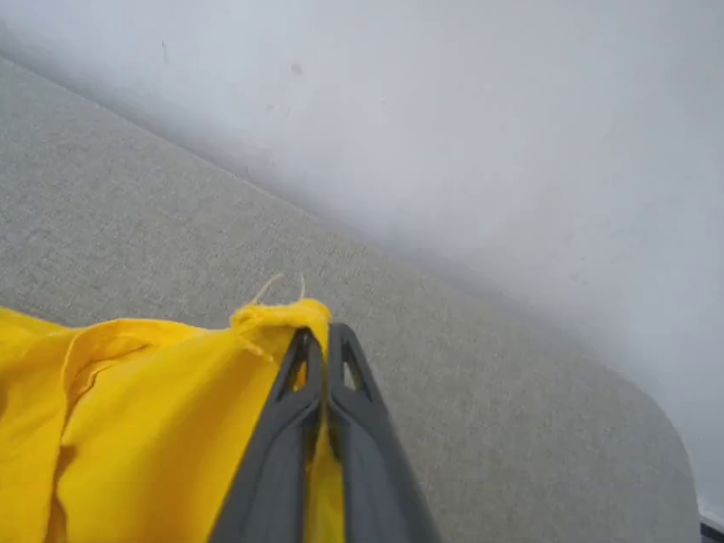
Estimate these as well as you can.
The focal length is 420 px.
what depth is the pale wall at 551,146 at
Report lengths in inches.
11.6 inches

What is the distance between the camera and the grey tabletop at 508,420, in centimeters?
29.8 centimeters

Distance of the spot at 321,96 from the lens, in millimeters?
328 millimeters

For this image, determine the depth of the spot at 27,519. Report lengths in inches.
5.9 inches

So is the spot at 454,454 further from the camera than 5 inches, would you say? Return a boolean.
true

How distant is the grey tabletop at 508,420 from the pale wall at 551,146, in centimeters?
18.7 centimeters

